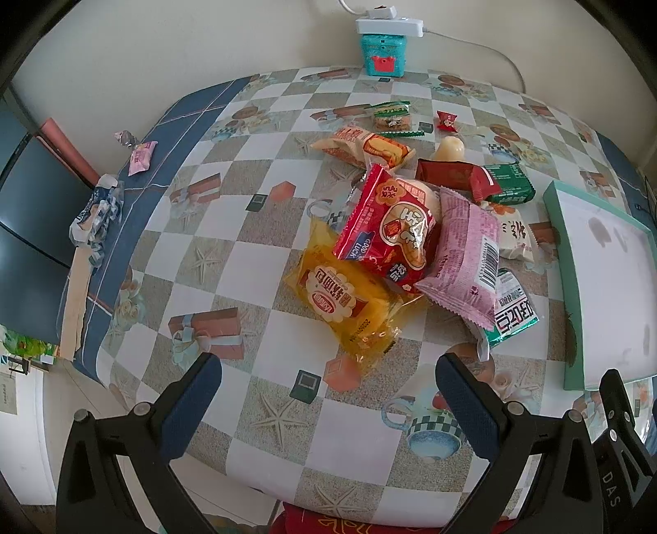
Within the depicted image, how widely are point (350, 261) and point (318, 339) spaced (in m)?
0.071

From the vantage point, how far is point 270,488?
15.9 cm

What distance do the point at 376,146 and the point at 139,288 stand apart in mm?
330

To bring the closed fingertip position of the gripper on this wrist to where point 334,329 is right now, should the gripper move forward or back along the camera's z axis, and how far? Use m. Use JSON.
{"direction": "forward", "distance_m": 0.042}

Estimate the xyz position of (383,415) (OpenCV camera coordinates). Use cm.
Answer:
(4.4, 10.3, 17.4)

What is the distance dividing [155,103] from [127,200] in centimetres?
48.0

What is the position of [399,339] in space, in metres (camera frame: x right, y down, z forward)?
(0.058, 0.046, 0.195)

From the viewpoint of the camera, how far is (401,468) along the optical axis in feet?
0.500

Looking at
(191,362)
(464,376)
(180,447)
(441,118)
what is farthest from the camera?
(441,118)

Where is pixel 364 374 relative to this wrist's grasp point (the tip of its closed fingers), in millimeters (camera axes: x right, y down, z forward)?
(29, 38, 59)

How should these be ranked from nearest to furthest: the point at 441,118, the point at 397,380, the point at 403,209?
the point at 403,209
the point at 397,380
the point at 441,118

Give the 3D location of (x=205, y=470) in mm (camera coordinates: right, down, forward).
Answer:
(-116, 179, 170)

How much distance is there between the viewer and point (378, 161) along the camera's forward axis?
231 mm

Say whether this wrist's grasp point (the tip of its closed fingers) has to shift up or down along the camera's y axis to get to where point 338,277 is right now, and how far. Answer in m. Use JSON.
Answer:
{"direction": "up", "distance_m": 0.038}

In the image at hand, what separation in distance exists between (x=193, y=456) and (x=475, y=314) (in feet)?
0.907

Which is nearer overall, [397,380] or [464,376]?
[464,376]

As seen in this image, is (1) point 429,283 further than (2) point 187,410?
Yes

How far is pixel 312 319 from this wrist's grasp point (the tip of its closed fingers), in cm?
8.4

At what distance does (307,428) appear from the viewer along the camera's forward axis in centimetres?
17.8

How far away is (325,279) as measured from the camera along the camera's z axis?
0.561 feet

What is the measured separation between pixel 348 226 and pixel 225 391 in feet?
0.576

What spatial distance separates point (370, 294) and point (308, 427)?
0.117 metres

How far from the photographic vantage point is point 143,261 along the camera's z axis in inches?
10.93

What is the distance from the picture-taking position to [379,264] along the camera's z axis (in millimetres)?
172

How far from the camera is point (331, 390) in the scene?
18.8 cm

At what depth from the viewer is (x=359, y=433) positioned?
0.561 ft

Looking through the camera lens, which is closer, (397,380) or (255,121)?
(397,380)
